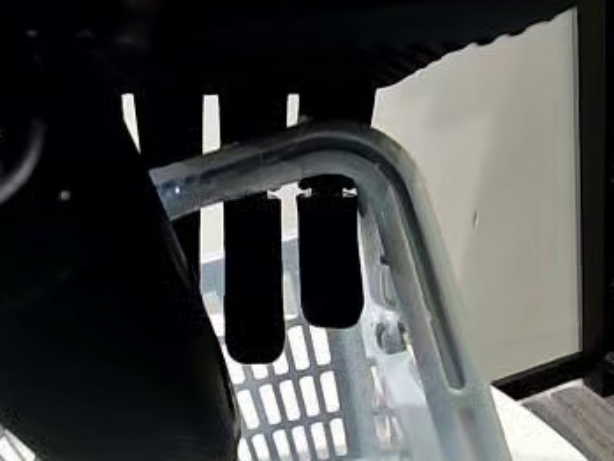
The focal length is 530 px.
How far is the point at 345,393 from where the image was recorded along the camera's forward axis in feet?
1.15

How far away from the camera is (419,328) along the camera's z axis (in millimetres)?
105

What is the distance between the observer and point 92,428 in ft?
0.18

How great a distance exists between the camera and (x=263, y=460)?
0.36 m

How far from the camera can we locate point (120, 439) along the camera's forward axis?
0.06 meters

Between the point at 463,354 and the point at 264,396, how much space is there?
0.26 metres

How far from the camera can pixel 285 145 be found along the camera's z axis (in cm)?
8.5

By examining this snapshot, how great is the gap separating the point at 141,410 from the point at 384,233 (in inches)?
2.28

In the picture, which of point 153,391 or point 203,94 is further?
point 203,94

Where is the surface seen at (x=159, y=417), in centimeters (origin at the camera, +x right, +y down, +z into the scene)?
(-1.7, 2.2, 5.8)

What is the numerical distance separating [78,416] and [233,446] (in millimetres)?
27

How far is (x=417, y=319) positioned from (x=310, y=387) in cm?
26.7

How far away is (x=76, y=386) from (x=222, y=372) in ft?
0.07

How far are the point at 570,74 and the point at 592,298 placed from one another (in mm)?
320

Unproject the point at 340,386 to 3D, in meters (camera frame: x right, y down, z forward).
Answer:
(0.021, 0.102, 0.350)

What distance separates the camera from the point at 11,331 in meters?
0.05

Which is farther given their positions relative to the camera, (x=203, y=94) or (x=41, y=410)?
(x=203, y=94)

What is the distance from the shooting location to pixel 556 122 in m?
0.76

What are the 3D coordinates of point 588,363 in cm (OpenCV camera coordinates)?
(42.4, 20.6, 89.1)

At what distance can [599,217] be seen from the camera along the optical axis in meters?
0.78
